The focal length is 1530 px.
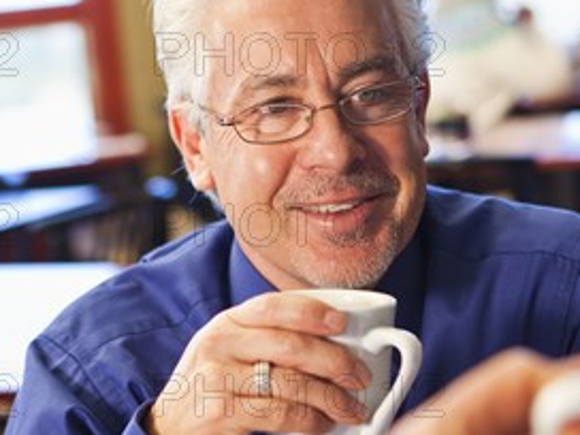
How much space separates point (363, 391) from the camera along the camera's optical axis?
130 cm

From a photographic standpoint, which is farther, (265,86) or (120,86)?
(120,86)

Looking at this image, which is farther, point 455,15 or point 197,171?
point 455,15

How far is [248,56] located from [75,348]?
368mm

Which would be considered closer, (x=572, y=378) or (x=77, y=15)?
(x=572, y=378)

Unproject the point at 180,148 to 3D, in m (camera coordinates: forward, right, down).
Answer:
(1.86, -0.13, -0.08)

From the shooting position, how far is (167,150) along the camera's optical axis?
7.82 metres

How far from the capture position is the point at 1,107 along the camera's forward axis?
314 inches

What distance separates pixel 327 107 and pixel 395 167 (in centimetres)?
10

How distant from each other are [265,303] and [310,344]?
64 mm

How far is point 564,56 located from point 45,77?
2.83 metres

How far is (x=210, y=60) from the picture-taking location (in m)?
1.73

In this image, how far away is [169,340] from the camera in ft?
5.48

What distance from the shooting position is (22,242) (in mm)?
4697

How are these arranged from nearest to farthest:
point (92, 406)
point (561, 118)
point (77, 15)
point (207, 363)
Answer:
point (207, 363), point (92, 406), point (561, 118), point (77, 15)

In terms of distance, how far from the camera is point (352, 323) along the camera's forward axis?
1.29m

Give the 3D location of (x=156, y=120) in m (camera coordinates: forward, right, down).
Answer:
(7.91, -0.68, -0.50)

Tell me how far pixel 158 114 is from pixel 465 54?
2.39 metres

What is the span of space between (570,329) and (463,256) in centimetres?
15

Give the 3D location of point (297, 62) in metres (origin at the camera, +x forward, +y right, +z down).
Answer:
(1.66, 0.01, -0.17)

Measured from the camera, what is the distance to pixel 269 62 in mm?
1672

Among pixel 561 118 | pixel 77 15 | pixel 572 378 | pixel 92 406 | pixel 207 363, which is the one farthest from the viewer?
pixel 77 15

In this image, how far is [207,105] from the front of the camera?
1739mm
